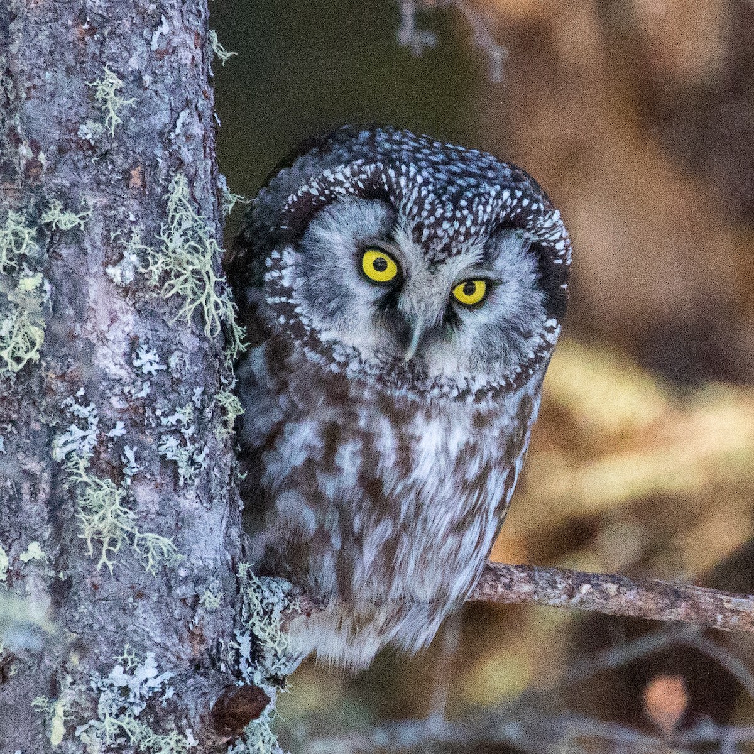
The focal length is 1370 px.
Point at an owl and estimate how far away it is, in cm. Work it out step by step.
Pixel: (391, 374)
Endpoints: (357, 665), (417, 137)
Apparent size = √((417 - 357)² + (665 - 137)²) = 531 px
Physical size ≈ 14.5 cm
Distance = focal length · physical size / apparent size = 1370 · 14.5 / 531 = 37.4 cm
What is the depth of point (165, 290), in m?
0.313
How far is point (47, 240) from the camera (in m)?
0.303
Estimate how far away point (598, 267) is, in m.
0.546
